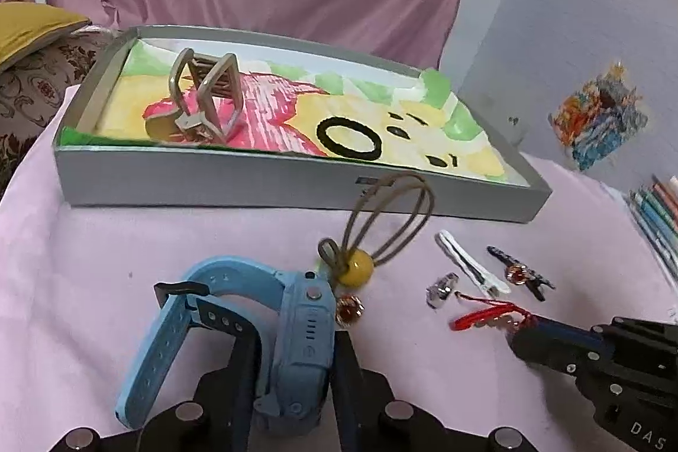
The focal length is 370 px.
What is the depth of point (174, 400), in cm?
11.7
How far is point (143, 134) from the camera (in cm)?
21.1
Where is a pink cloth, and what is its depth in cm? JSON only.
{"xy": [73, 252], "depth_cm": 14.6}
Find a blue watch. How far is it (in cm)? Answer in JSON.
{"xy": [298, 335], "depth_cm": 10.6}
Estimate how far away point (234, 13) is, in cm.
105.8
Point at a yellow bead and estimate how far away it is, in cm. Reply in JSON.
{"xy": [354, 267], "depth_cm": 15.6}
